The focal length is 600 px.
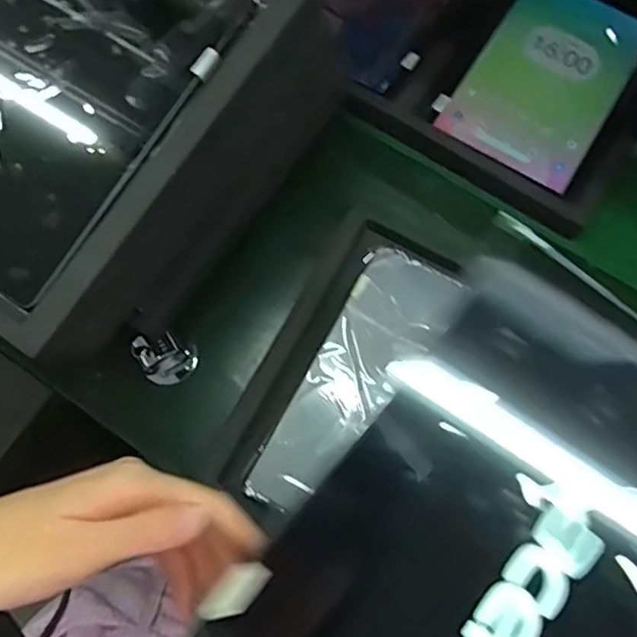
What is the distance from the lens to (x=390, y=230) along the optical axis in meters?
0.582

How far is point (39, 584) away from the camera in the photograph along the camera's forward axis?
0.249m

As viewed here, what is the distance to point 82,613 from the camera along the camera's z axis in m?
0.437

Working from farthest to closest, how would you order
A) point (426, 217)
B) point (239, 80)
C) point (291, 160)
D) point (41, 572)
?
point (426, 217), point (291, 160), point (239, 80), point (41, 572)

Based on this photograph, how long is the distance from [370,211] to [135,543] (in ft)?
1.317

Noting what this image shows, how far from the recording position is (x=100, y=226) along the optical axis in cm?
37.3

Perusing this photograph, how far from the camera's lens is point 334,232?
577 millimetres

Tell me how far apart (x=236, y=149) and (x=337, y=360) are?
22.8 centimetres

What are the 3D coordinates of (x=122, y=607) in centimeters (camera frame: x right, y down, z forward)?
(-14.1, 20.8, 44.0)

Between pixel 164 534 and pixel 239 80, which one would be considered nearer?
pixel 164 534

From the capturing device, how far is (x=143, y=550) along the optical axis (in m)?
0.253

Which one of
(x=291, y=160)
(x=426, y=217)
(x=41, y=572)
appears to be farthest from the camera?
(x=426, y=217)

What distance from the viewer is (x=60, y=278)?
0.369 metres

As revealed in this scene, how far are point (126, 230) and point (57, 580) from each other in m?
0.198

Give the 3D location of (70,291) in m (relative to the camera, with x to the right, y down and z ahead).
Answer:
(-0.149, -0.017, 0.364)

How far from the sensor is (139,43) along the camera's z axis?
405 millimetres

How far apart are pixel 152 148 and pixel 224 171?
0.207ft

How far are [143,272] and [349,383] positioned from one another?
0.773ft

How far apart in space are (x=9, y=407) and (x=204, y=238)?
359 mm

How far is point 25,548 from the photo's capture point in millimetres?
254

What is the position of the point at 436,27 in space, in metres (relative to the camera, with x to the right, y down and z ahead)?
(0.131, -0.322, 0.653)

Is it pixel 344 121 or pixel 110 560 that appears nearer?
pixel 110 560

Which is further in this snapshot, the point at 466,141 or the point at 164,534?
the point at 466,141
